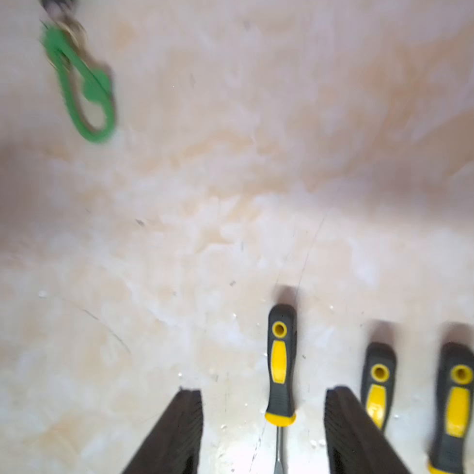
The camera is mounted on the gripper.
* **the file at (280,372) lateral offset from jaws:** 0.5 inches to the right.
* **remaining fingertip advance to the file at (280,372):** 2.6 inches.
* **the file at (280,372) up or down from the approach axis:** Down.
